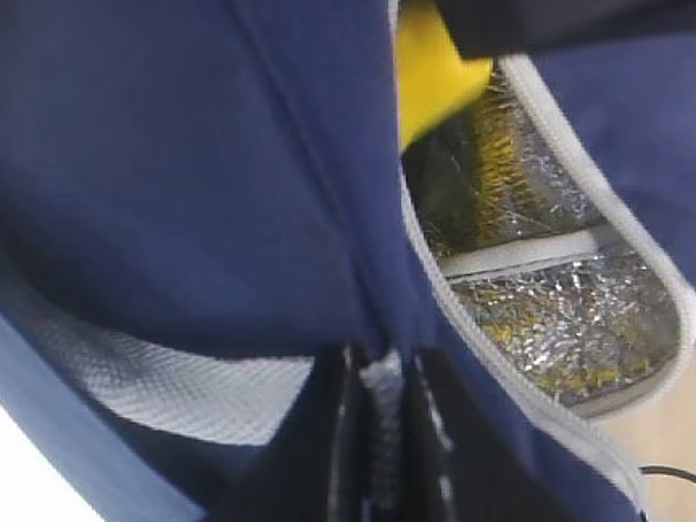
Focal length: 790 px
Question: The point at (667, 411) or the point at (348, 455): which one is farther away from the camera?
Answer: the point at (667, 411)

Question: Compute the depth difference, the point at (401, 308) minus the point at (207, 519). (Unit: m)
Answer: 0.033 metres

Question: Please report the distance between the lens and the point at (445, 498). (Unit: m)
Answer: 0.083 metres

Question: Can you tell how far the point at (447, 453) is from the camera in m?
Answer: 0.090 metres

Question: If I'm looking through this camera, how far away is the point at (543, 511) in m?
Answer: 0.078 metres

